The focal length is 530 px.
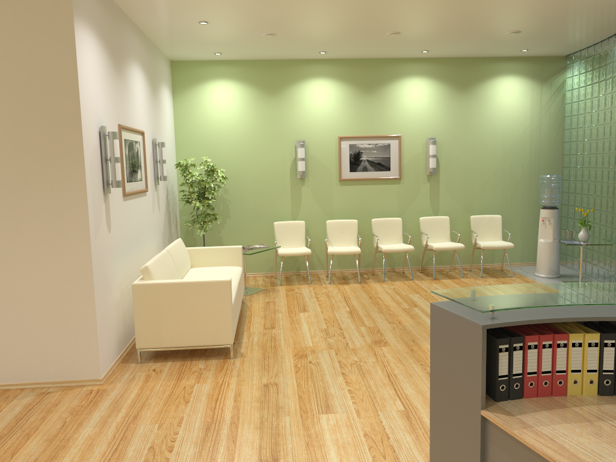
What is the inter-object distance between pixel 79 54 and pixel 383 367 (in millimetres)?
3535

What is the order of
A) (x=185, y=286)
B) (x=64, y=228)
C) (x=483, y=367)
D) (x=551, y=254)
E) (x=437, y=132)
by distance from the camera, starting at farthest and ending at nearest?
(x=437, y=132) → (x=551, y=254) → (x=185, y=286) → (x=64, y=228) → (x=483, y=367)

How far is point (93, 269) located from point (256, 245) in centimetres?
342

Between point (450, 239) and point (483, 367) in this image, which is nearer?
point (483, 367)

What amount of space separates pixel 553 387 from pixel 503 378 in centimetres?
24

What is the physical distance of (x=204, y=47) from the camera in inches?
283

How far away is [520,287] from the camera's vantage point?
2562 mm

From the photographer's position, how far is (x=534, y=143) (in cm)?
858

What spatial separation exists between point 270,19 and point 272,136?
2.53 m

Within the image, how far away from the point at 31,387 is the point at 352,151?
5607 mm

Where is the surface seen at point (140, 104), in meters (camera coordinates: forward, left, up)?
(6.04, 1.90, 1.43)

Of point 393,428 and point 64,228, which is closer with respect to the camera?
point 393,428

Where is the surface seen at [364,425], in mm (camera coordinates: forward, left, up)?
(3593, -383, -1307)

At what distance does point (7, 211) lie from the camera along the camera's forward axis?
4.16m

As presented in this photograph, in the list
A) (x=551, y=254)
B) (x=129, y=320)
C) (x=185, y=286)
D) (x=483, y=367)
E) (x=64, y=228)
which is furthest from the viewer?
(x=551, y=254)

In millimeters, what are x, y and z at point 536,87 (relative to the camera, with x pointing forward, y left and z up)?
(8468, -3633, 2277)

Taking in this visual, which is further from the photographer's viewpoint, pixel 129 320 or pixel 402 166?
pixel 402 166

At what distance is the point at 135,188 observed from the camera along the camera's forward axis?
18.7 ft

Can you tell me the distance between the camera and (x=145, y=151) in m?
6.23

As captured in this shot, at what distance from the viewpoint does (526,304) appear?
2263mm

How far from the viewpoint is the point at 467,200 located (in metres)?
8.61

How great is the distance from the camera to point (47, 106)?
13.4 ft

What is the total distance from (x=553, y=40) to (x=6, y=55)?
6640mm
